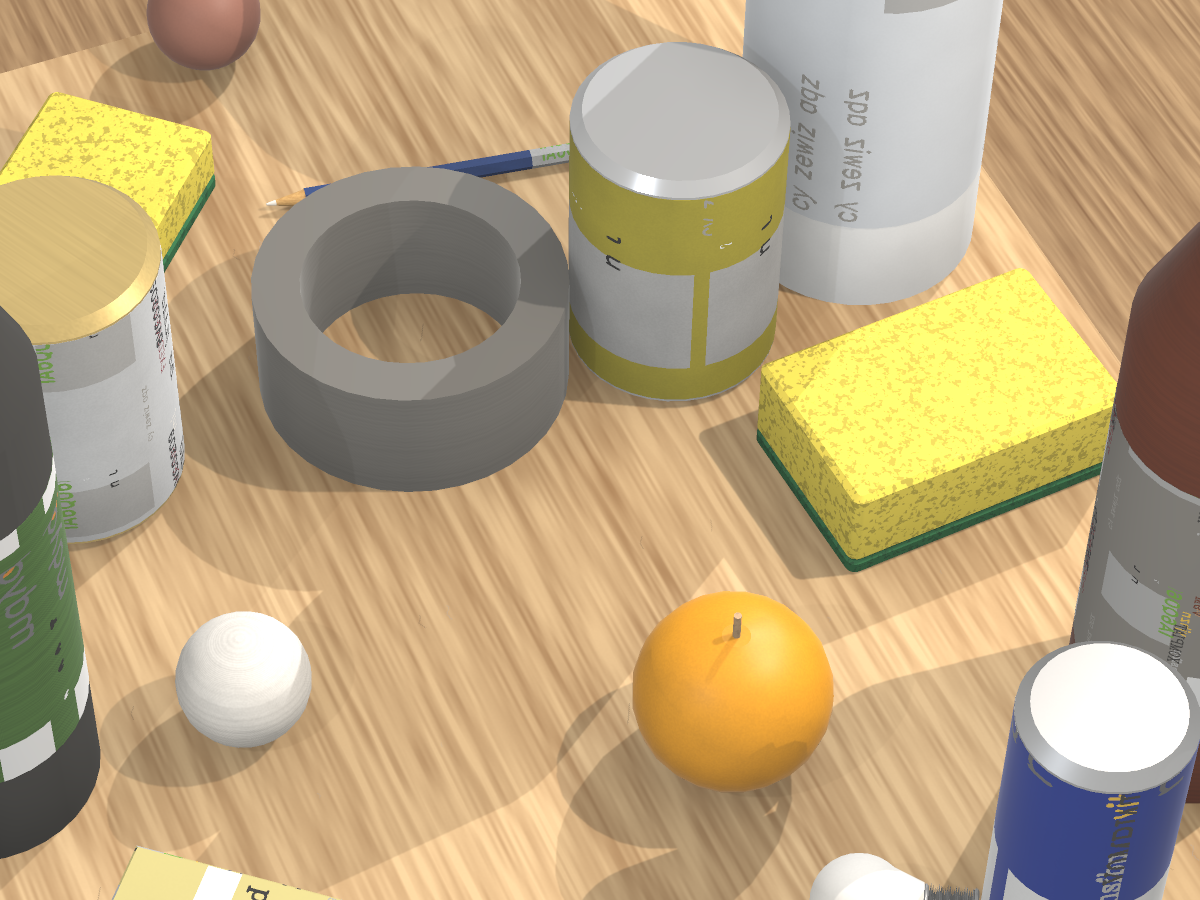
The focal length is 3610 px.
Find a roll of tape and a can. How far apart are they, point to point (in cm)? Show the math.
Roll of tape: at (411, 254), depth: about 128.6 cm
Can: at (676, 219), depth: about 119.4 cm
Offset in the image plane: about 9.3 cm
Depth offset = 128.6 - 119.4 = 9.2 cm
Distance = sqrt(offset in the image plane^2 + depth offset^2) = sqrt(9.3^2 + 9.2^2) = 13.1 cm
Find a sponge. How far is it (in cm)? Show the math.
Position in the image: (936, 418)
Edges: (784, 478), (1093, 355)
Span in the image = sqrt((1093 - 784)^2 + (478 - 355)^2) = 333 px
Physical span: about 11.4 cm
Distance = focal length * physical span / span in the image = 3610 * 11.4 / 333 = 123.6 cm
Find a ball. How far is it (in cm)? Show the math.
Position in the image: (243, 679)
Edges: (195, 727), (291, 631)
Span in the image = sqrt((291 - 195)^2 + (727 - 631)^2) = 136 px
Physical span: about 4.3 cm
Distance = focal length * physical span / span in the image = 3610 * 4.3 / 136 = 114.1 cm
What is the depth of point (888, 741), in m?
1.177
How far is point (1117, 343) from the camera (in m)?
2.538
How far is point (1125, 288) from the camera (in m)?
2.572
